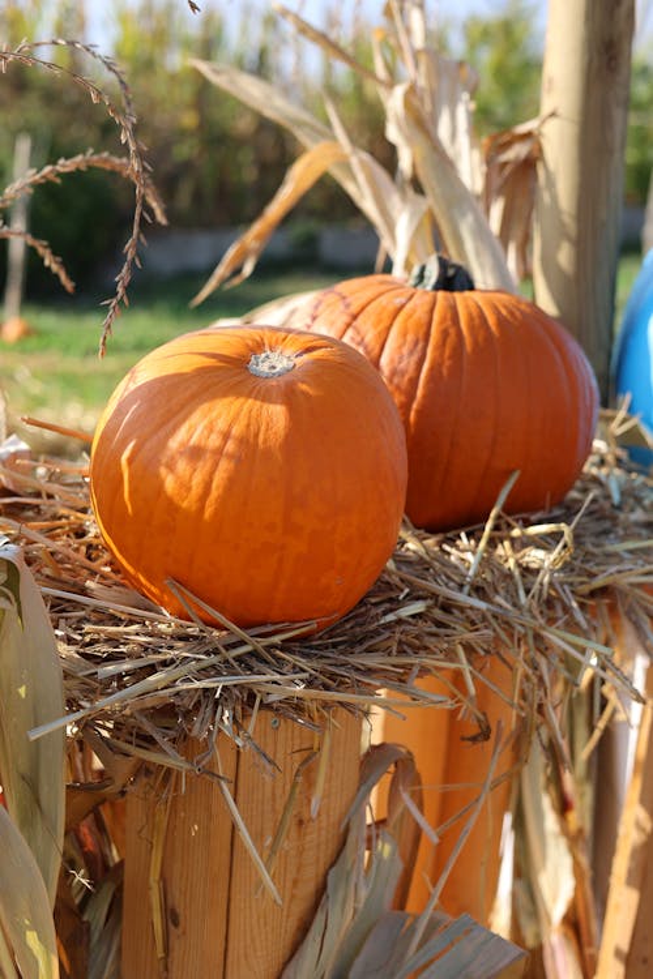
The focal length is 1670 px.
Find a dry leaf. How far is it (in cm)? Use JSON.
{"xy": [272, 217], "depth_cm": 179.8}
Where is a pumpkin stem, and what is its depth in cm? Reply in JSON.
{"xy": [440, 276], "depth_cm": 153.3}
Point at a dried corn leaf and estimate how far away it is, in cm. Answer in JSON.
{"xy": [348, 174], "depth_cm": 186.9}
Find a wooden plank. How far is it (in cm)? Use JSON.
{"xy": [466, 790], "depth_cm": 154.4}
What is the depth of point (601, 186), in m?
1.777
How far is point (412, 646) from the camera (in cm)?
129.4
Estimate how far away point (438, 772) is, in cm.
156.9
